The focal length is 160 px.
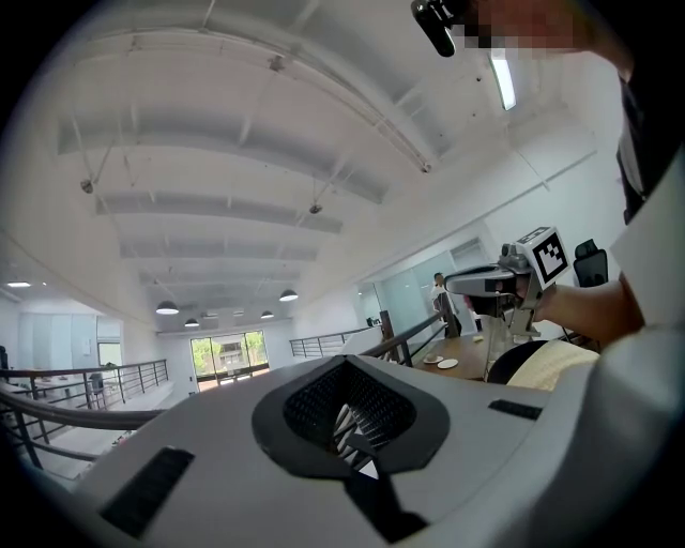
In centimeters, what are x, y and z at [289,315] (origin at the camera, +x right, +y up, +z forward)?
(-244.5, -184.0, 709.1)

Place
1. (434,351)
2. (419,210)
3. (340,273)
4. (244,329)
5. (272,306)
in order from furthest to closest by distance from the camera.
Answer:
(272,306) → (244,329) → (340,273) → (419,210) → (434,351)

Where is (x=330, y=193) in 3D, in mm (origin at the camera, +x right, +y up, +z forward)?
(-258, 1660, 3057)

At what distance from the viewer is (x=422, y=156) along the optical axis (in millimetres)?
2202

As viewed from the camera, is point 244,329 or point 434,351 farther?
point 244,329

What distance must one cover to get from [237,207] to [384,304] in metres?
5.30

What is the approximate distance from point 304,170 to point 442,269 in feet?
14.11

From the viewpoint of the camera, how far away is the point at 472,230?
3231mm

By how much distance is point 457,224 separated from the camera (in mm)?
2343

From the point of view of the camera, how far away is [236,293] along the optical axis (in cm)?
566.0

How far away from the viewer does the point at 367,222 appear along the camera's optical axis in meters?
3.81

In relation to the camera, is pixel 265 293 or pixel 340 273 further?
pixel 265 293

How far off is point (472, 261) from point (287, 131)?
5269mm

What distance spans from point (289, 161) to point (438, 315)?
324.3 cm

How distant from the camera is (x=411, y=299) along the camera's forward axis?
5.09 metres

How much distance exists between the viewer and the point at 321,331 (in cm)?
589.8

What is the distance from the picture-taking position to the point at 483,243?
3.41 meters
